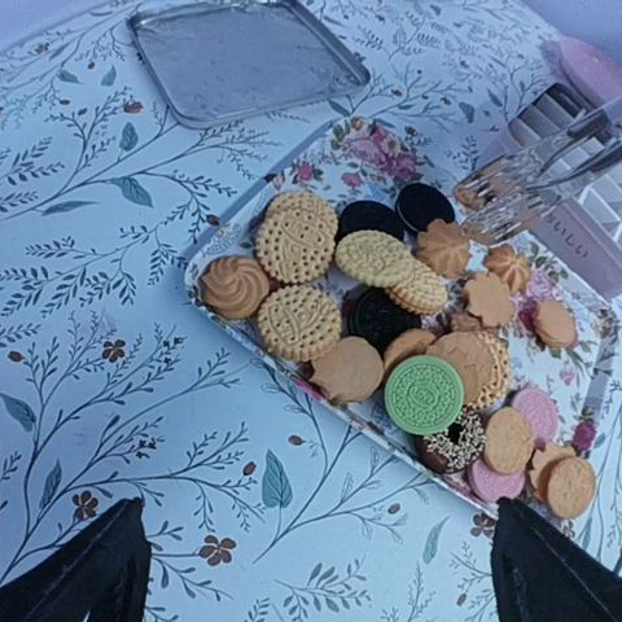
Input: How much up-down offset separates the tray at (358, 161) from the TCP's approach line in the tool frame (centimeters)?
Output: 4.5 up
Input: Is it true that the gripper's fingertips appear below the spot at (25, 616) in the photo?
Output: no
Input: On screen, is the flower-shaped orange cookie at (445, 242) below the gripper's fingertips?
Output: no
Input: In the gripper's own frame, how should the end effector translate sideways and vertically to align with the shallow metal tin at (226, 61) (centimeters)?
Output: 8.5 to the left and 13.4 up
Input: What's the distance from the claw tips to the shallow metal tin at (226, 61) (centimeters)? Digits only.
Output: 38.4
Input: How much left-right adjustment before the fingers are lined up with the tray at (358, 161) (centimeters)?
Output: 3.0 to the right
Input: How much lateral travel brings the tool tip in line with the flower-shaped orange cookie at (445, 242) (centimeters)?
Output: 8.6 to the right
